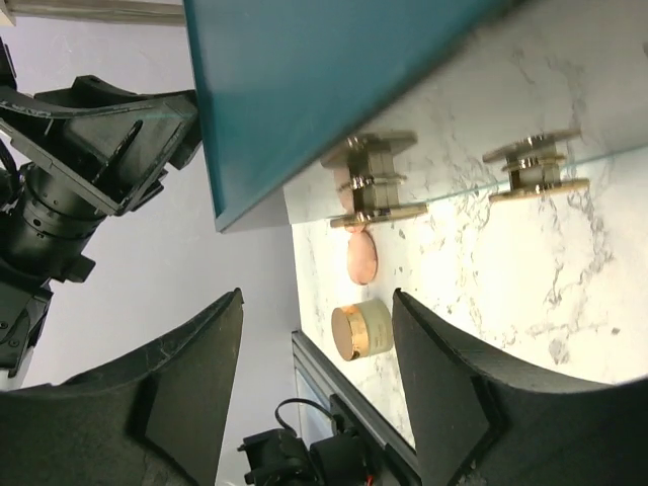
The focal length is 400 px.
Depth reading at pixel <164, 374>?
7.5 cm.

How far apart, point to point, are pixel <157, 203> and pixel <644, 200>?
64.1 cm.

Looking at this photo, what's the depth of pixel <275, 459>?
44.1 cm.

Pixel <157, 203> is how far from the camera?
65.6 cm.

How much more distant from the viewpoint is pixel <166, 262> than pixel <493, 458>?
61.3 cm.

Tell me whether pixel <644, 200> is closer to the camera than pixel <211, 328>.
No.

